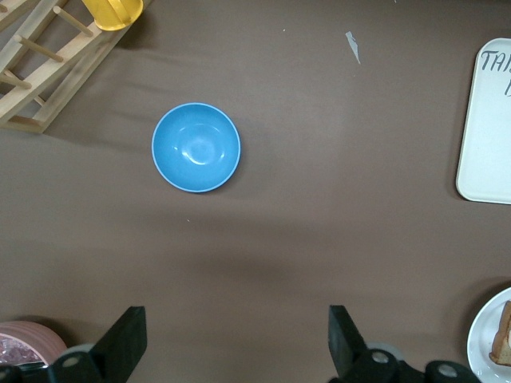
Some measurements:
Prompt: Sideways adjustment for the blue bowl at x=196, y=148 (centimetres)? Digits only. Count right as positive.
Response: -9.1

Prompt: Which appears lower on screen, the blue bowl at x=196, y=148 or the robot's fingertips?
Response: the robot's fingertips

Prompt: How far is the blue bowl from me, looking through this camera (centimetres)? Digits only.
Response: 50.3

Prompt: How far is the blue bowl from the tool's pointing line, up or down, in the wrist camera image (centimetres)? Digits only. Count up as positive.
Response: 10.9

